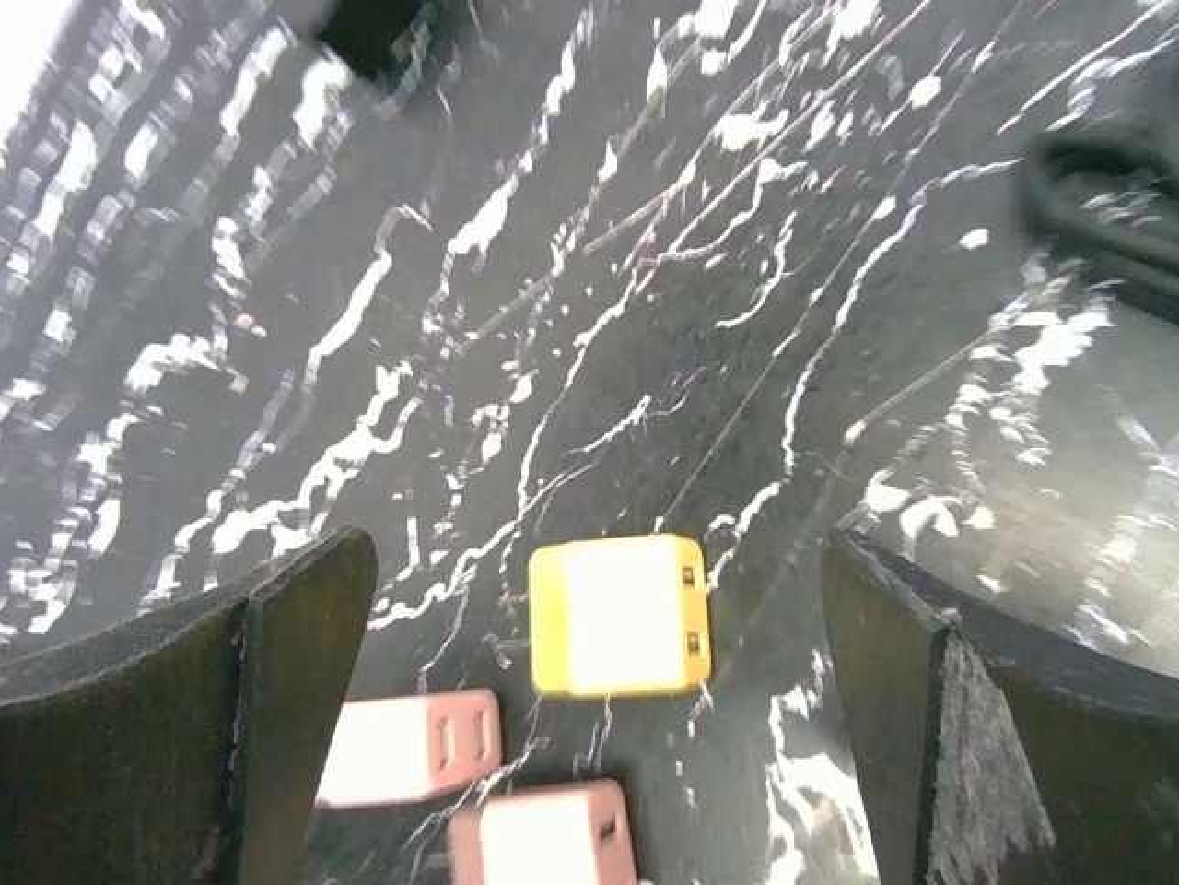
grip width for the yellow-ended block at <618, 589>:
4.9 cm
the yellow-ended block at <618, 589> camera depth:
21.5 cm
